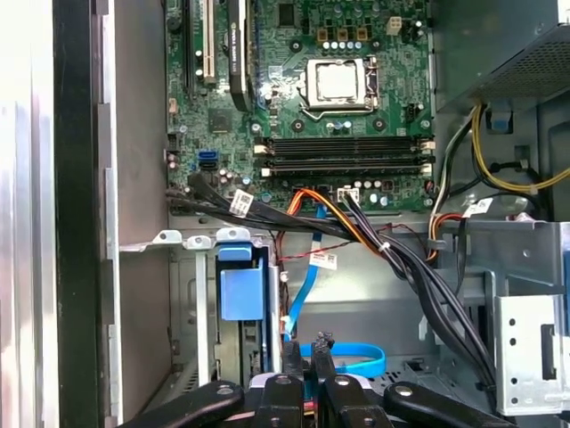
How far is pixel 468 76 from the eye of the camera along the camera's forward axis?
0.913ft

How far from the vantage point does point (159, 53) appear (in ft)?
1.031

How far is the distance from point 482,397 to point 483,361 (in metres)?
0.074

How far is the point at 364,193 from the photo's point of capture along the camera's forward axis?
32.2 centimetres

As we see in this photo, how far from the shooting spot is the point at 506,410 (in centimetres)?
17.8

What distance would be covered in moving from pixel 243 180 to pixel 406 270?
156mm

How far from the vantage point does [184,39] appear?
31.9 cm

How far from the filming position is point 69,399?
16.4cm

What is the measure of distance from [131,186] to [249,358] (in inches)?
5.60

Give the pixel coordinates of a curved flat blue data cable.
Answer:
[356,360]

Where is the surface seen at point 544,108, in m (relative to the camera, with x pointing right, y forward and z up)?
(0.245, 0.328, 0.104)

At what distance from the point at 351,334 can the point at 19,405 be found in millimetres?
327

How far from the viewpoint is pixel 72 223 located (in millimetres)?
165

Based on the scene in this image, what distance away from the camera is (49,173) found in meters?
0.337

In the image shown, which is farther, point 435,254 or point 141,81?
point 435,254

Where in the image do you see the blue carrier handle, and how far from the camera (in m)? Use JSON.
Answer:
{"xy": [241, 285], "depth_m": 0.182}

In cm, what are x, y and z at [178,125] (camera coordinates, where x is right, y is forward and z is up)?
(-9.6, 32.3, 8.6)

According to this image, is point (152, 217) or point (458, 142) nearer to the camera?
point (152, 217)

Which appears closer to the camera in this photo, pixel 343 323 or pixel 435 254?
pixel 435 254
